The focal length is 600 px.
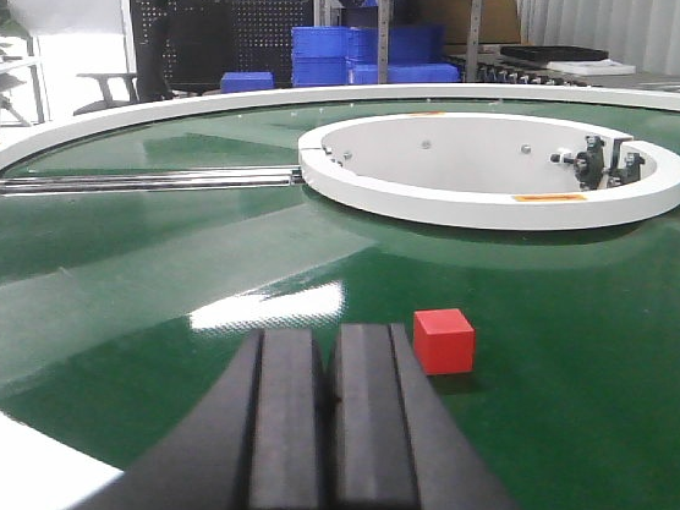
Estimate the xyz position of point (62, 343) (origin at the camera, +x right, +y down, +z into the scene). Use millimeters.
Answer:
(-222, 70, 487)

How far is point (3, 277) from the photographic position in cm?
60.5

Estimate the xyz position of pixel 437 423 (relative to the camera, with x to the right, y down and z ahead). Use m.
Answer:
(0.015, 0.025, 0.093)

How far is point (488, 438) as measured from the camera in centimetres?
38.5

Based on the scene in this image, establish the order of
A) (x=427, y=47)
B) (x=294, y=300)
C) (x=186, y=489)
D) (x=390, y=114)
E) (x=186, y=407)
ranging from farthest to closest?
(x=427, y=47), (x=390, y=114), (x=294, y=300), (x=186, y=407), (x=186, y=489)

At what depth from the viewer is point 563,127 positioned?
113.7cm

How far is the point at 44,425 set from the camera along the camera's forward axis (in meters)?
0.393

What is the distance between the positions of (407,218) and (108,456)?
1.509 feet

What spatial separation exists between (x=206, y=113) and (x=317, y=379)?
1536mm

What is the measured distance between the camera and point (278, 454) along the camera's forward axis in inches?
3.36

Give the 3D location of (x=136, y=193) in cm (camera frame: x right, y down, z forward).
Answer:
(-29.7, -8.9, 87.2)

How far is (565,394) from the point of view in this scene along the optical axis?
42.7 centimetres

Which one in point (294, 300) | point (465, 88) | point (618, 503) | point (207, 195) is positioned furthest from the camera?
point (465, 88)

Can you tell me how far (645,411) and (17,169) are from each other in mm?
965

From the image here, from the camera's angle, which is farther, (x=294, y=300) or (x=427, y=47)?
(x=427, y=47)

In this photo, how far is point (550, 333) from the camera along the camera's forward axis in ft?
1.646

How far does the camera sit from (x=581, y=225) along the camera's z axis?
2.296 feet

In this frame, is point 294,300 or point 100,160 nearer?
point 294,300

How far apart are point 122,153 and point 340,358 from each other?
1104 millimetres

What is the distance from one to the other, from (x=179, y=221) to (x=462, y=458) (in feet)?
2.334

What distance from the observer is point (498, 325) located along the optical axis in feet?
1.682

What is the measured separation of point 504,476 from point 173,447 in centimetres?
31.0

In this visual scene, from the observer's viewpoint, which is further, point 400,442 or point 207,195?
point 207,195
